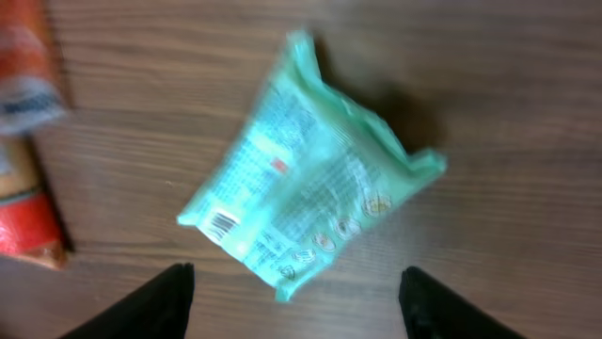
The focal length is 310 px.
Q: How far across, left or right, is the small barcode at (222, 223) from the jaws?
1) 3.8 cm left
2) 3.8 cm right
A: 1
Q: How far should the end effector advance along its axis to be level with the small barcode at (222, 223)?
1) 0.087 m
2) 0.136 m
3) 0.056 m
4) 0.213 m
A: 3
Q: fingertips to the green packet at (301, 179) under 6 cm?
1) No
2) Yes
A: 2
